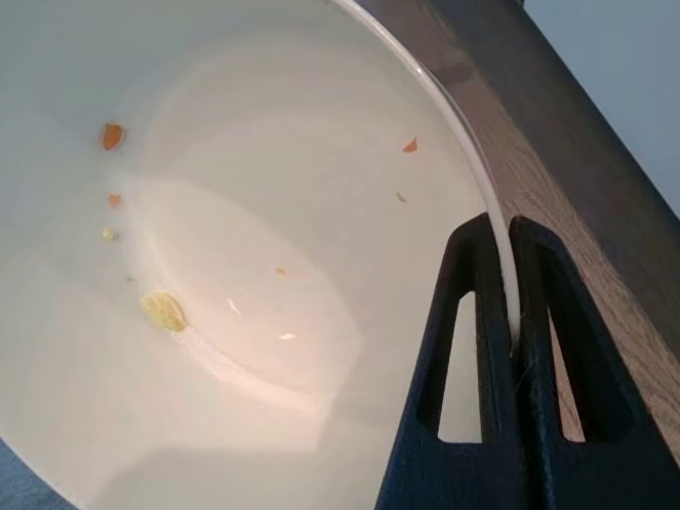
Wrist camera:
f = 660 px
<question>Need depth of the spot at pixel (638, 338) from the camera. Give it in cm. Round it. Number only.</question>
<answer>72</answer>
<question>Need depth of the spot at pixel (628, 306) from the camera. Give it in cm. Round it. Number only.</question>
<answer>73</answer>
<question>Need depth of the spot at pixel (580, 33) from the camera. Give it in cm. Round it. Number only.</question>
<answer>68</answer>
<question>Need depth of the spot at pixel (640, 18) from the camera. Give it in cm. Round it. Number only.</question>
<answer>58</answer>
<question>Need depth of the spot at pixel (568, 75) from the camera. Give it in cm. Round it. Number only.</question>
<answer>87</answer>
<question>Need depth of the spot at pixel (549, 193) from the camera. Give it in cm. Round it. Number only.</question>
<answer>80</answer>
